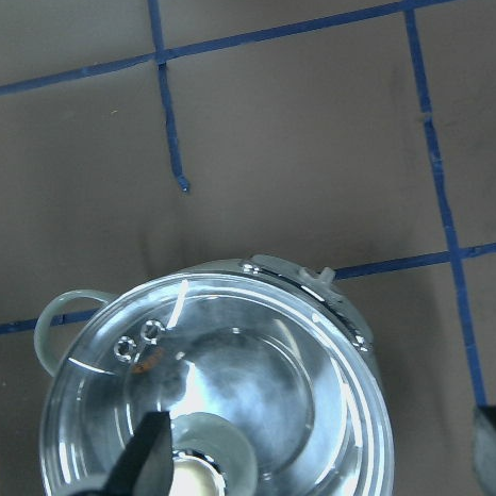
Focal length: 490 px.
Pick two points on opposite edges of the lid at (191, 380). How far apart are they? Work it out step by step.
True size ≈ 22.2 cm
Opposite edges: (55, 380), (376, 382)
Size in pixels = √((376 - 55)² + (382 - 380)²) = 321 px
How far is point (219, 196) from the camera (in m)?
0.473
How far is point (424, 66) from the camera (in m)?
0.459
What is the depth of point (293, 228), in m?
0.465
